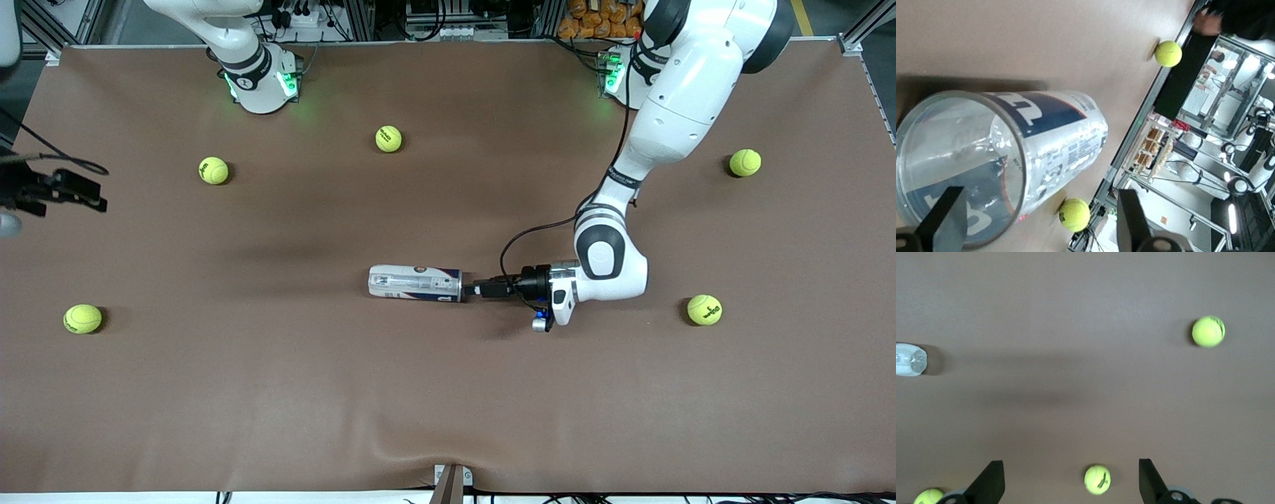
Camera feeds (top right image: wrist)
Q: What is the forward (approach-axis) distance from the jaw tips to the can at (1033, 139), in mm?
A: 24
